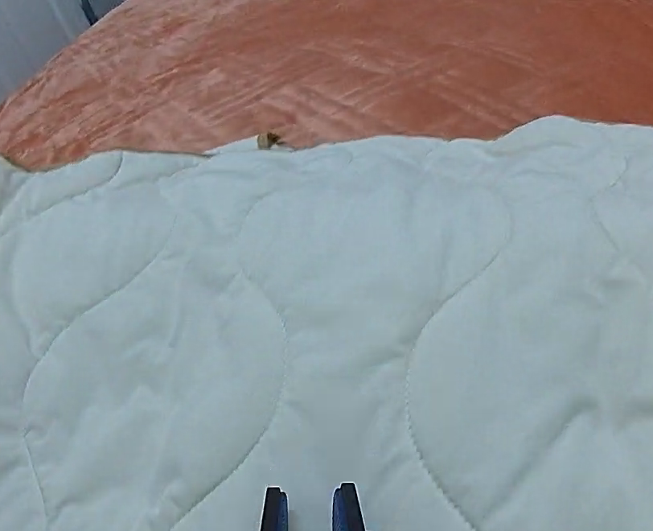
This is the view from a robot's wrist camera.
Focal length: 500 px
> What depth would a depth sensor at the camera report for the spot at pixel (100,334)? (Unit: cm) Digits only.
17.6
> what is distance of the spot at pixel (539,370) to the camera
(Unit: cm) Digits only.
14.0
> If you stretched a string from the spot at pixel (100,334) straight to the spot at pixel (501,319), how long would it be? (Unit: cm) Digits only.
14.4
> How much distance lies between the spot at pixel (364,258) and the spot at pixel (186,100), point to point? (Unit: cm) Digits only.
32.8
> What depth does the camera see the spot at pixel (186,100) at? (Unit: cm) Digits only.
43.4
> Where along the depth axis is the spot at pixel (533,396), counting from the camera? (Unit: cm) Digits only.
13.4
